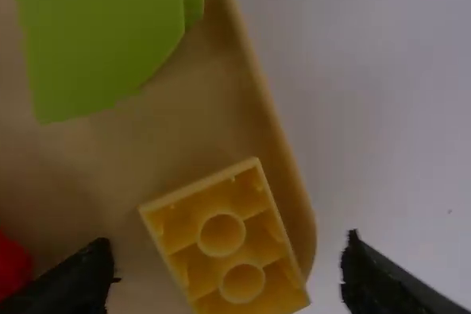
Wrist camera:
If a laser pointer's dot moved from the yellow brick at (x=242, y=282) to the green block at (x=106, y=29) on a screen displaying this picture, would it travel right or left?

Left.

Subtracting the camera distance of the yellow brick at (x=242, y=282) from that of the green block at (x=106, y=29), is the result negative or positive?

Negative.

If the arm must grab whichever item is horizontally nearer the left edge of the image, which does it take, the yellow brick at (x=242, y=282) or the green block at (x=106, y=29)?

The green block.

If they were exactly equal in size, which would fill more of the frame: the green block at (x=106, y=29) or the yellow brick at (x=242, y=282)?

The green block.

